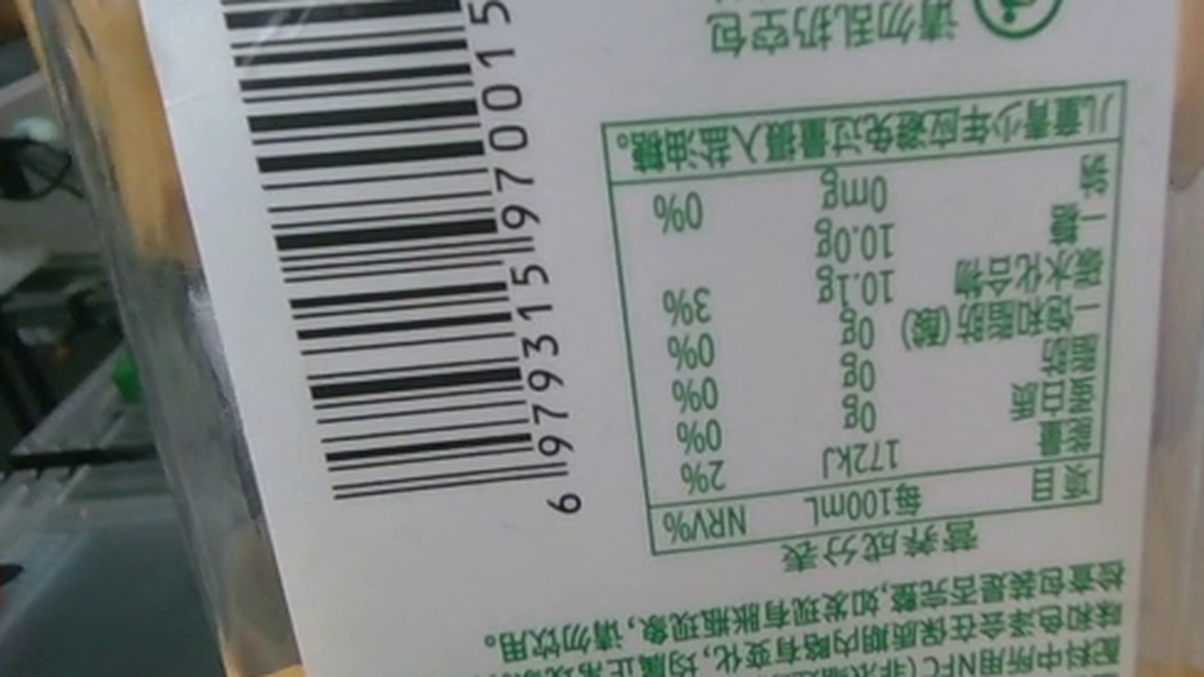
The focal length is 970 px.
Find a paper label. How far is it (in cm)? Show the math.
Pixel: (658, 254)
Edge pixels: (235, 392), (1151, 392)
Span in pixels = 1151 - 235 = 916 px
Actual span ~ 5.3 cm
Distance from the camera = focal length * actual span / span in pixels = 970 * 5.3 / 916 = 5.6 cm
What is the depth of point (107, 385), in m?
0.983
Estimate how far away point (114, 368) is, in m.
0.985
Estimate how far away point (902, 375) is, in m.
0.055
